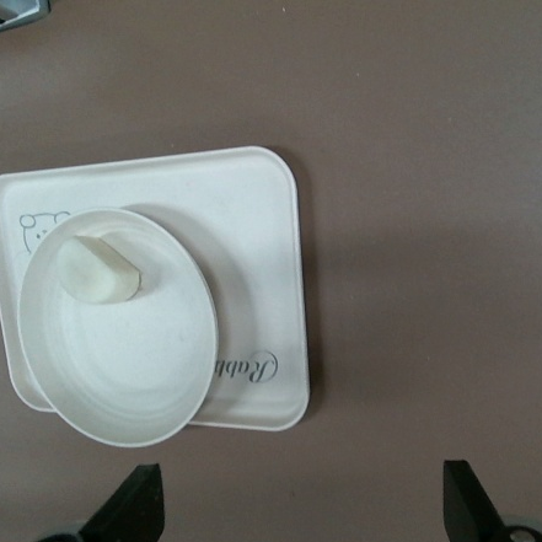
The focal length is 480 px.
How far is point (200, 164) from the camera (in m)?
0.370
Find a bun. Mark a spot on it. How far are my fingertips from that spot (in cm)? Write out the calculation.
Where the fingertips would meet: pixel (303, 470), depth ≈ 16.4 cm
Bun: pixel (98, 271), depth ≈ 36.7 cm
Forward = object depth − fingertip depth = 36.7 − 16.4 = 20.3 cm
Right of the fingertips ≈ -17.2 cm
Down from the fingertips ≈ -8.0 cm
Distance = √(forward² + right² + down²) = √(20.3² + (-17.2)² + (-8.0)²) = 27.8 cm
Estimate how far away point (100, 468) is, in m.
0.460
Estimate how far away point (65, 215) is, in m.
0.417
